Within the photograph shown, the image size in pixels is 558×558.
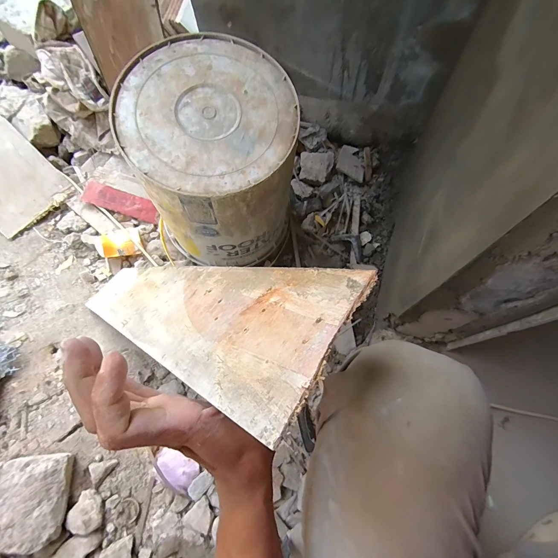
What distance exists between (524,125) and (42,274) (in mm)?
960

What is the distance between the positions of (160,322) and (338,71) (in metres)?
0.725

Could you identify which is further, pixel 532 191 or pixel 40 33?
pixel 40 33

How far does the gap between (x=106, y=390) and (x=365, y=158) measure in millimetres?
907

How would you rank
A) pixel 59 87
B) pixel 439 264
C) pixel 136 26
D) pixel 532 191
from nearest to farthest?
pixel 532 191
pixel 439 264
pixel 136 26
pixel 59 87

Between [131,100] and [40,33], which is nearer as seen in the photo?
[131,100]

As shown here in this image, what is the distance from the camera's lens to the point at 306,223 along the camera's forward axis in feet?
2.643

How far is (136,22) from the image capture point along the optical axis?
531 mm

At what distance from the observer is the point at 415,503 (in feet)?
0.676

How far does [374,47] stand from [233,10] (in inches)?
12.75

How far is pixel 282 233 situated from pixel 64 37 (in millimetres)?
745

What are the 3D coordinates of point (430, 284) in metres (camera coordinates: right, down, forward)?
(0.211, 0.008, 0.411)

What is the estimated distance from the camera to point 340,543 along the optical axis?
0.785 ft

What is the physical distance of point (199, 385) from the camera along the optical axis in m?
0.203

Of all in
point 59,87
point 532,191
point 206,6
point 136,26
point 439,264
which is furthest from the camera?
point 59,87

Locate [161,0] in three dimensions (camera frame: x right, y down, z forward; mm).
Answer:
(-299, -709, 750)

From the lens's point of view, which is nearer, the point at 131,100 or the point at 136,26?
the point at 131,100

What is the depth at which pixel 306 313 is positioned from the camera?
0.629 feet

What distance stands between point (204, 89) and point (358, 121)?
538 mm

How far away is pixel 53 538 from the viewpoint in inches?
20.58

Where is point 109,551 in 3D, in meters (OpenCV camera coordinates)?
(-0.311, 0.499, 0.540)

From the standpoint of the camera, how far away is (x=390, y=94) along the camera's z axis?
0.720m

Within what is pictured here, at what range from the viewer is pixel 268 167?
417 mm
